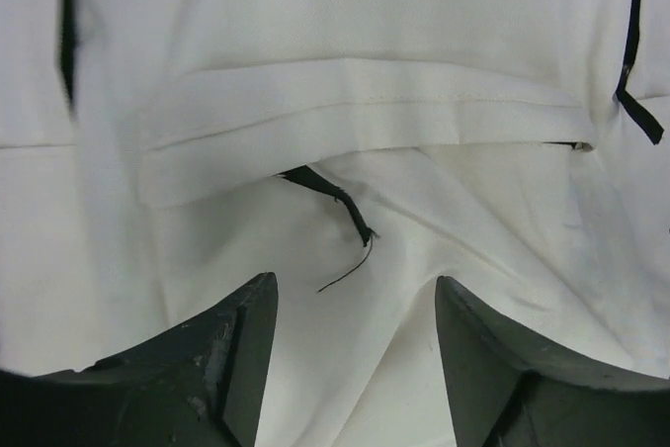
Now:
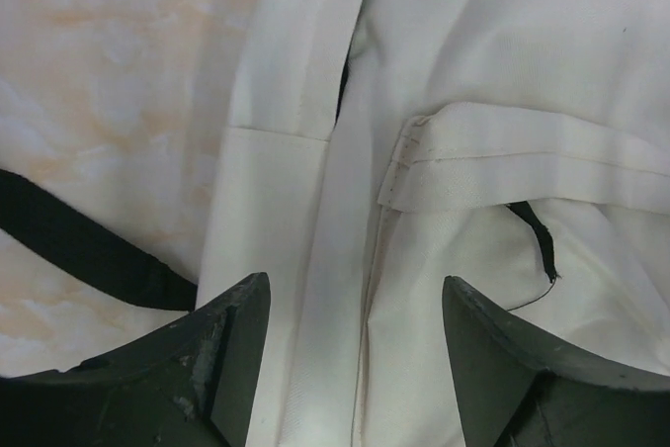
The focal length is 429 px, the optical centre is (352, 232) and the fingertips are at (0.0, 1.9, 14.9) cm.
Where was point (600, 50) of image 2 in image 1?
out of view
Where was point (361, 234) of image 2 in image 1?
[134, 239]
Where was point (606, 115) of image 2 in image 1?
[391, 47]
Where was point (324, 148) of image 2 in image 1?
[73, 153]
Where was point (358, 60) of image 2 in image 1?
[79, 49]
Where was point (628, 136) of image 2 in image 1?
[425, 66]
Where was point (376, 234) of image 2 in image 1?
[149, 235]
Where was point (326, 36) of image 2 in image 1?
[36, 29]
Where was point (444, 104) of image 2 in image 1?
[180, 78]
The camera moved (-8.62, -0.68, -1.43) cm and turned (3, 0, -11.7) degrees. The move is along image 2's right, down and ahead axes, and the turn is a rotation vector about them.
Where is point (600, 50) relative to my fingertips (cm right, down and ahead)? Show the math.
Same point in image 1: out of view, so can't triangulate
Depth by eye ~ 19.3 cm
Right of the camera ~ 11.3 cm
Down from the camera ~ -8.3 cm
Offset = (right, down, depth) - fingertips = (11.3, -8.3, 19.3) - (0.0, 1.9, 14.9) = (11.3, -10.2, 4.4) cm
Would closing now pinch that exact spot? no
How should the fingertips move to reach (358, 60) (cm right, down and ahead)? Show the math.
Same point in image 1: (79, 49)
Lens distortion: small
Corrected for the turn = (79, 49) rotated by (-3, 0, 11.7) degrees = (125, 25)
Parallax in x = 125 - 358 = -233 px
Pixels from centre = 125 - 352 = -227 px
Depth = (focal length * move right - pixels from centre * move ahead) / parallax = (429 * (-8.62) - (-227) * (-1.43)) / (-233) = (-3697.98 - 324.61) / (-233) = -4022.59 / (-233) = 17.3 cm
Right of the camera = (x - centre x) * depth / focal length = (358 - 352) * 17.3 / 429 = 0.2 cm
Down from the camera = (y - centre y) * depth / focal length = (60 - 232) * 17.3 / 429 = -6.9 cm
Offset = (right, down, depth) - fingertips = (0.2, -6.9, 17.3) - (0.0, 1.9, 14.9) = (0.2, -8.8, 2.4) cm
Would closing now pinch that exact spot? no
